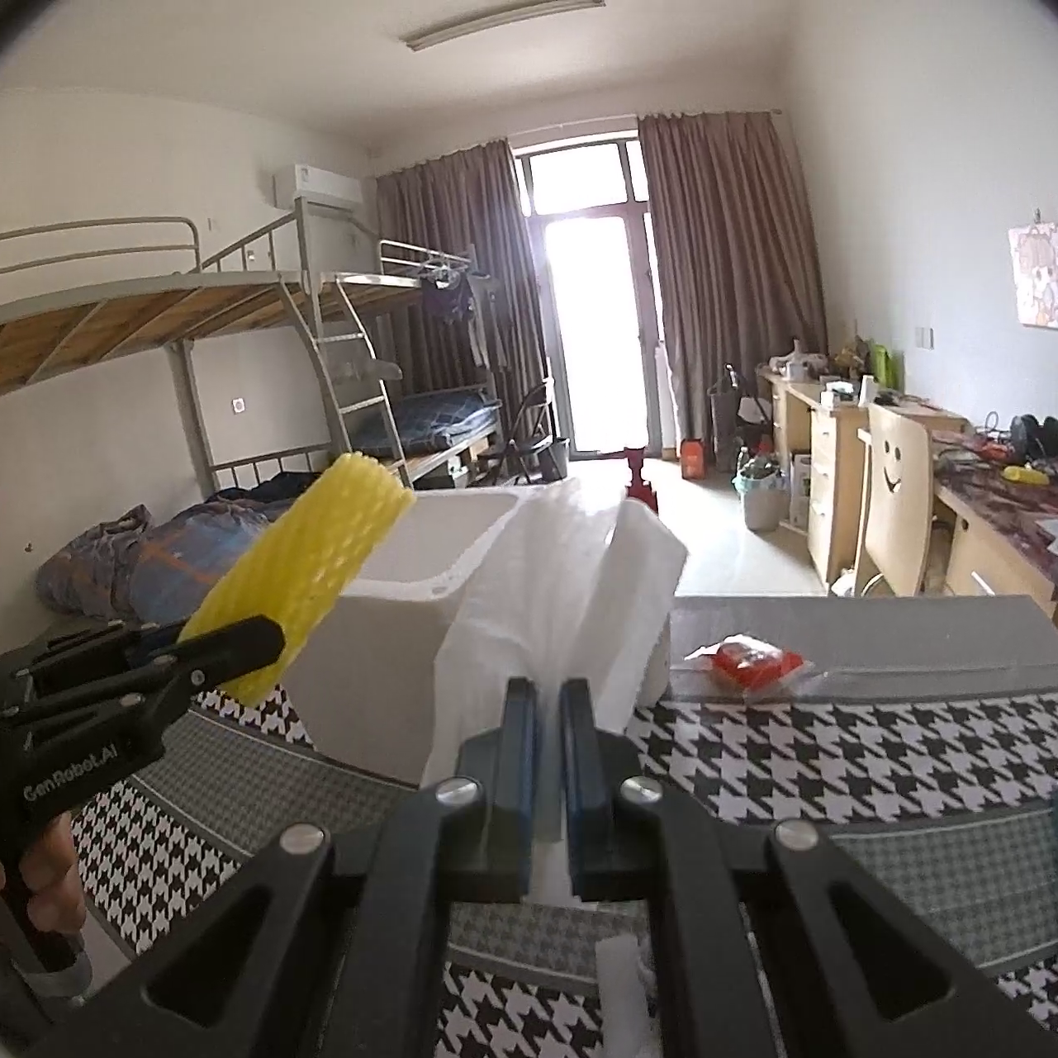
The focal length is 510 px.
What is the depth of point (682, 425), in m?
3.475
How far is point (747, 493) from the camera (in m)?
2.389
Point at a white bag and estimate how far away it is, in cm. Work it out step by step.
Location: (569, 594)
Endpoints: (457, 613), (638, 691)
Span in the image = √((638 - 457)² + (691 - 613)²) = 197 px
True span ≈ 5.3 cm
Distance from the camera = focal length · true span / span in the image = 510 · 5.3 / 197 = 13.7 cm
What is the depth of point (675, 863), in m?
0.058
